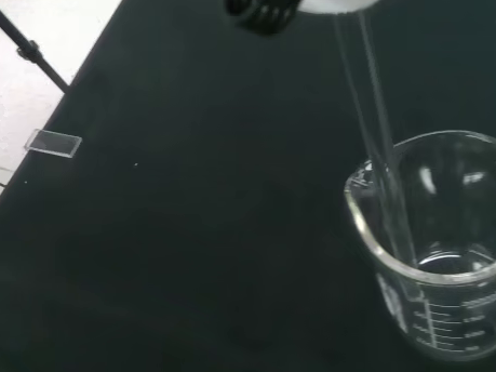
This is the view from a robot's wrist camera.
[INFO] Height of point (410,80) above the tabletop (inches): 0.0
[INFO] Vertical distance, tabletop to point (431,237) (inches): 1.2
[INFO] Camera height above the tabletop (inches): 13.0
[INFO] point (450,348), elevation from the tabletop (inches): 0.8
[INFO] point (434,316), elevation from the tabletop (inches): 2.4
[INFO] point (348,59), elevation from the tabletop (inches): 0.0
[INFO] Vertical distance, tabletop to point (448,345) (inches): 1.0
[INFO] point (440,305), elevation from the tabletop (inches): 2.9
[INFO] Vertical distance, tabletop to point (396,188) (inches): 3.0
